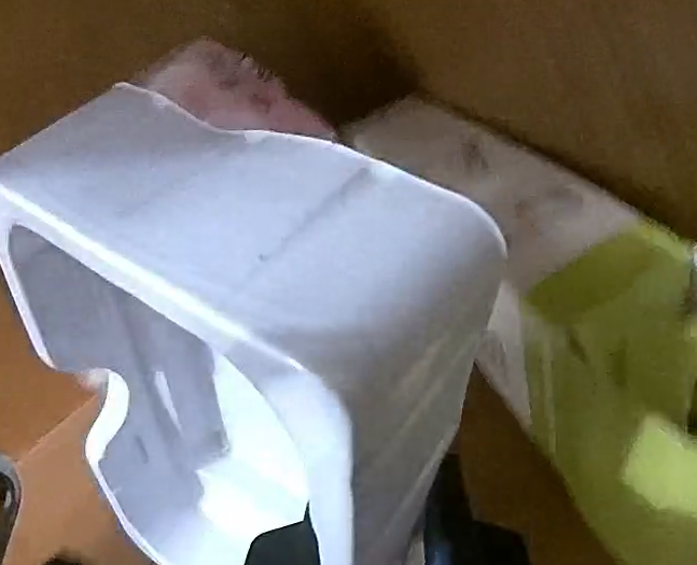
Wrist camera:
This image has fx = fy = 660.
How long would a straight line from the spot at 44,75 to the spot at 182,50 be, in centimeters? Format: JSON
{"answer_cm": 7.3}
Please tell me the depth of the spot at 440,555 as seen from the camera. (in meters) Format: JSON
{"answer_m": 0.101}
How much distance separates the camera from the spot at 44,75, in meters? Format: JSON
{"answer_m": 0.299}
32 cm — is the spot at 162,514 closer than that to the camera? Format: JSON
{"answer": true}
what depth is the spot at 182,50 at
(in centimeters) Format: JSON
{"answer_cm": 30.2}
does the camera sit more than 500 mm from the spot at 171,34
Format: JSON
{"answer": false}
